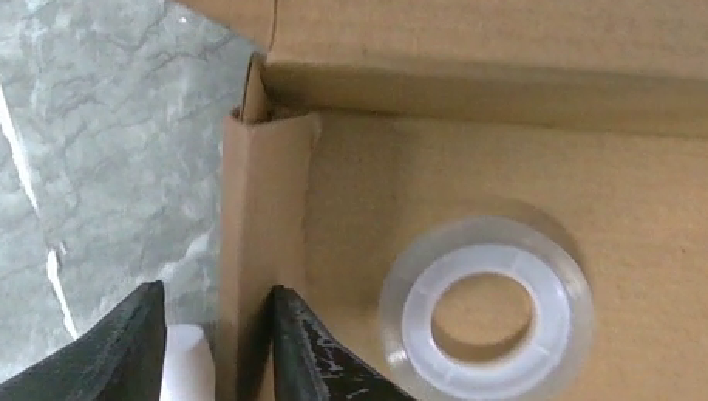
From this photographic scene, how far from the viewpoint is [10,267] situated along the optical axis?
0.17 m

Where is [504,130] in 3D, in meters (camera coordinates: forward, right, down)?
(0.167, 0.035, -0.016)

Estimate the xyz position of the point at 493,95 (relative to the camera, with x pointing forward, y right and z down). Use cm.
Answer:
(13.1, 2.5, -2.0)

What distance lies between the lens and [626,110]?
0.461ft

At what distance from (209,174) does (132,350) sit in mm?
72

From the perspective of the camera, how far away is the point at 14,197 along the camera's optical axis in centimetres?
16.6

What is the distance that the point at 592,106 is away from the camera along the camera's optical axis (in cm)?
13.6

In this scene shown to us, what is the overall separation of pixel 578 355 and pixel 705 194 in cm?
4.8

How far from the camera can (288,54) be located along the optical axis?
11.1cm

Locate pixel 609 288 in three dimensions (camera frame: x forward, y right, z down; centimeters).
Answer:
(17.8, 6.3, 2.2)

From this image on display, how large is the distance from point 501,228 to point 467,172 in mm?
17

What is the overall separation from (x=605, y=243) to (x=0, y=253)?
15.7 cm

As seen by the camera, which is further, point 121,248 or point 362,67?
point 121,248

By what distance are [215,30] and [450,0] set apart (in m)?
0.07

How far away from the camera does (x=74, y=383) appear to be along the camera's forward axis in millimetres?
83

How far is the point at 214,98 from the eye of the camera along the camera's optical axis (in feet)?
0.53

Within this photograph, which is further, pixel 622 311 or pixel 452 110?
pixel 622 311

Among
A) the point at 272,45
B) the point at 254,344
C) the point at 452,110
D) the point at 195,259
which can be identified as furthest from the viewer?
the point at 195,259

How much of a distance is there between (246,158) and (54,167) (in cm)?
7.8

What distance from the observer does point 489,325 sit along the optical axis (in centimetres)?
17.8

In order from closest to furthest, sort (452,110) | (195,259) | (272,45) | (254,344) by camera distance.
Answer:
(272,45) → (254,344) → (452,110) → (195,259)

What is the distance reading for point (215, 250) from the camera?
0.565 ft
